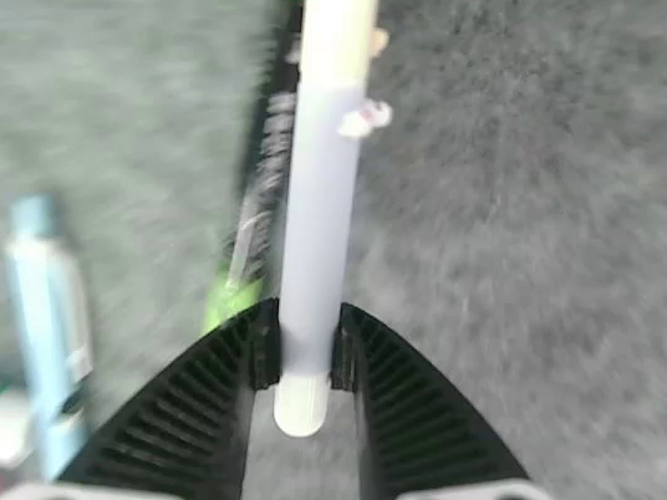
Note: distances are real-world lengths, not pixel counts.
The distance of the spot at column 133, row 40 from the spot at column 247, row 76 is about 1.1 in.
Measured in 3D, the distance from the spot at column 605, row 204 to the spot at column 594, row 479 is 3.9 in.
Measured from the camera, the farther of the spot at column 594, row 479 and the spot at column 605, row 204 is the spot at column 594, row 479.
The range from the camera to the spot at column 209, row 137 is 5.5 in.
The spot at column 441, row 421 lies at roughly 3.8 in from the camera.
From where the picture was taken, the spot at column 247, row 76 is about 5.2 in away.
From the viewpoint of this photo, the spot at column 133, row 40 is 5.1 in away.
